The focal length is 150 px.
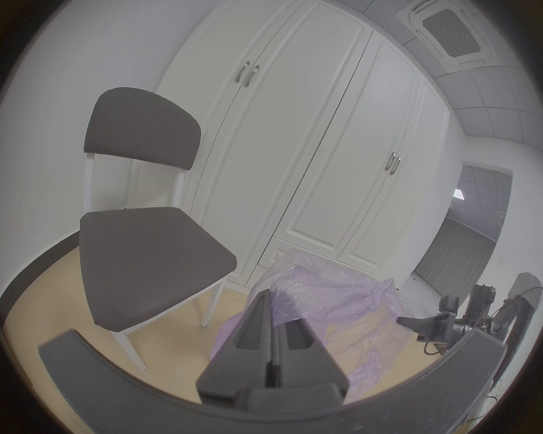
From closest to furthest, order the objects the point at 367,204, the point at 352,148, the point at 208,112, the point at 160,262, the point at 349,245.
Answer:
1. the point at 160,262
2. the point at 208,112
3. the point at 352,148
4. the point at 367,204
5. the point at 349,245

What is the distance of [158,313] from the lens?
0.643ft

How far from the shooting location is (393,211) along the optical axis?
2.236 feet

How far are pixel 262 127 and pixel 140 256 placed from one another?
0.586 m

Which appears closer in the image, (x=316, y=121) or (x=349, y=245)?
(x=316, y=121)

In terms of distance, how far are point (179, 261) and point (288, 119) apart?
619 mm

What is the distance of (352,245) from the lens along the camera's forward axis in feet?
2.428

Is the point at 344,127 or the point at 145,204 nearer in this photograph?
the point at 344,127

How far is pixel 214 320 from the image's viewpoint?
0.594 m

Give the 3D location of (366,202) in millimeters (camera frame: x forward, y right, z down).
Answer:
(659, 485, -75)

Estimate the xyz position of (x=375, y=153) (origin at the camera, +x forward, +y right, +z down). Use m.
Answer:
(0.575, 0.501, -0.307)

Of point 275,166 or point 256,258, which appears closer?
point 275,166

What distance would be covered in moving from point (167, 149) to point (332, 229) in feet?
2.546

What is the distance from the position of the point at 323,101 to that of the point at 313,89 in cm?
6.4

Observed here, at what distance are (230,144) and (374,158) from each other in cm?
65.9

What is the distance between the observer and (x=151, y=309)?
184mm

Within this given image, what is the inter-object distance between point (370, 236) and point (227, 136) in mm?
879

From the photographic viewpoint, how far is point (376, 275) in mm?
837

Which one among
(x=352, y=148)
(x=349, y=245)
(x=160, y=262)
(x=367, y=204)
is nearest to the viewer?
(x=160, y=262)

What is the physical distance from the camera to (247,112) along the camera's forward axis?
505 millimetres

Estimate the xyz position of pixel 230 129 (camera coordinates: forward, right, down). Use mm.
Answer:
(526, -166, -356)

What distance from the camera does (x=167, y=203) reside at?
0.609m

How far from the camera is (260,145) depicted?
1.820ft
